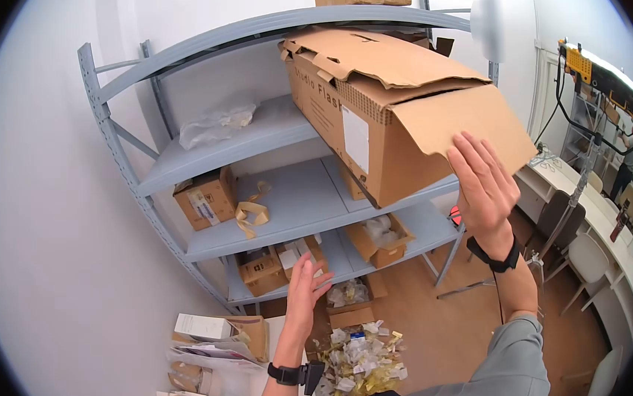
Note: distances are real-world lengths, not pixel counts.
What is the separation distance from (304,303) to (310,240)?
805 mm

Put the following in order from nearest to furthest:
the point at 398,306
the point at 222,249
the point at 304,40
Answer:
the point at 304,40
the point at 222,249
the point at 398,306

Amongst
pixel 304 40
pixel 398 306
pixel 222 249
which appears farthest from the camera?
pixel 398 306

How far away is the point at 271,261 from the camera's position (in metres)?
1.075

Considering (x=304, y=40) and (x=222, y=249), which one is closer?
(x=304, y=40)

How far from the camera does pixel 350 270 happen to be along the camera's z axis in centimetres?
114.2

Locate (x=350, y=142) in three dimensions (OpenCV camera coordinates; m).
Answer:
(0.060, -0.097, 0.393)

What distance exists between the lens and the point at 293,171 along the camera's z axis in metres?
1.213

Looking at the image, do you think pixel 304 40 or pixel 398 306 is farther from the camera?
pixel 398 306

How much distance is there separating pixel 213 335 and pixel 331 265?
2.322ft

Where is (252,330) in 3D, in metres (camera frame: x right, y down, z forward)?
(-0.260, 0.534, 0.790)

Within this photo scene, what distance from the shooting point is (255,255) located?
114.6 centimetres

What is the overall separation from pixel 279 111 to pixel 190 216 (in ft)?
1.874

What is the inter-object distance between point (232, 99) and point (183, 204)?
487mm

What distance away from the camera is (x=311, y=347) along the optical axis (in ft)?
4.490

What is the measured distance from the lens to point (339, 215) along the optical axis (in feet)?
2.931

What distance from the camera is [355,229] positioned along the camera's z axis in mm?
1139

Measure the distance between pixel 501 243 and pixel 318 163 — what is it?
3.497 feet

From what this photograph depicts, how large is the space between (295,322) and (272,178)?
0.898 m

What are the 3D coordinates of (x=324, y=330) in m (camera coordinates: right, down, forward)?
(0.056, 0.923, 1.406)

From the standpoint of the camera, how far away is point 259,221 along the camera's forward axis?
2.932 feet

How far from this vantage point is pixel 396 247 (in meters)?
1.038
